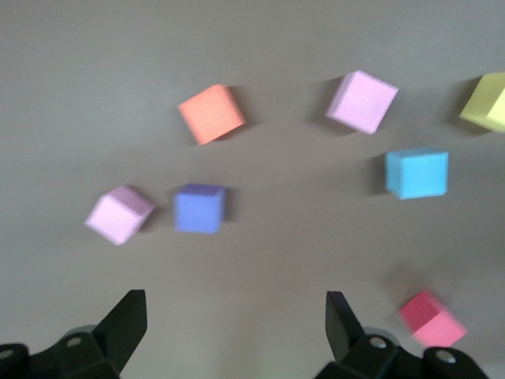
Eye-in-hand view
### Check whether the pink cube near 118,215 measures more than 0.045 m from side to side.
Yes

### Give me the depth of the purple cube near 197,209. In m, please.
Estimated at 0.457 m.

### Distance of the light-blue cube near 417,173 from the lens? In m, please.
Looks like 0.425 m.

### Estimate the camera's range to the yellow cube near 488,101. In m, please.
That's 0.407 m.

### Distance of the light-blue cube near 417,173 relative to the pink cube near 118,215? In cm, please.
Somewhere around 44.1 cm.

